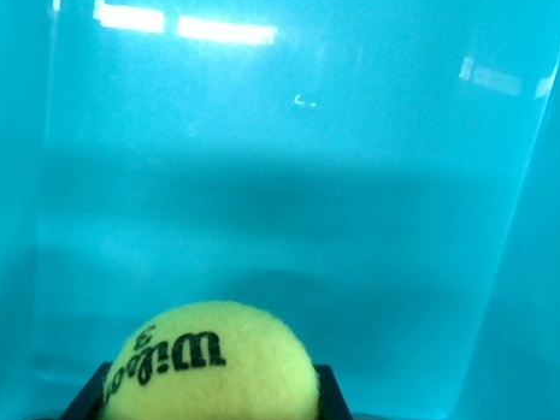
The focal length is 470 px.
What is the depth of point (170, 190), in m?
0.205
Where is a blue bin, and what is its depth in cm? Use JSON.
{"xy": [358, 131], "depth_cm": 20.8}
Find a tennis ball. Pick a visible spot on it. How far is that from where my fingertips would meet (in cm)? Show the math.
Where the fingertips would meet: at (219, 386), depth ≈ 16.4 cm
Tennis ball: at (207, 416), depth ≈ 11.6 cm
Forward = object depth − fingertip depth = 11.6 − 16.4 = -4.8 cm
Right of the fingertips ≈ 0.0 cm
Down from the fingertips ≈ -1.0 cm
Total distance = √(forward² + right² + down²) = √((-4.8)² + 0.0² + (-1.0)²) = 4.9 cm
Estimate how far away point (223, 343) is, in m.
0.129
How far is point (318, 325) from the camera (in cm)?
22.7
